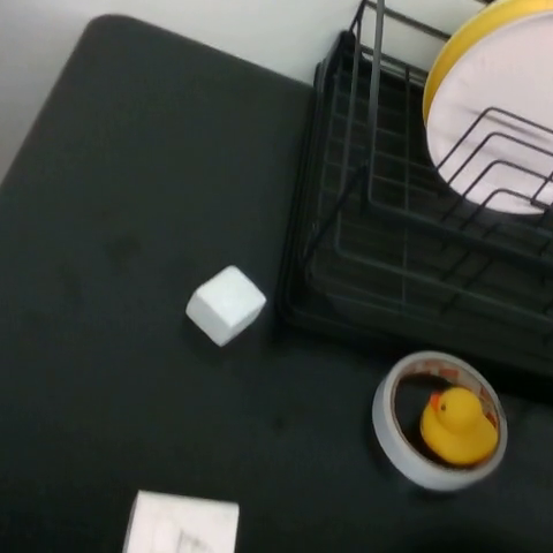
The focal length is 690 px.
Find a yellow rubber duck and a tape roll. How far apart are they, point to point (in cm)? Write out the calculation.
Yellow rubber duck: pixel (456, 431), depth ≈ 46.4 cm
Tape roll: pixel (418, 469), depth ≈ 45.2 cm
Gap in the image plane ≈ 3.4 cm
Depth gap = 46.4 - 45.2 = 1.2 cm
Straight-line distance = sqrt(gap in the image plane^2 + depth gap^2) = sqrt(3.4^2 + 1.2^2) = 3.6 cm
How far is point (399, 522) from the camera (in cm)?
44.5
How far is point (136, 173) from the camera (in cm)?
53.1
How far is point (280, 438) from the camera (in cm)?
44.8
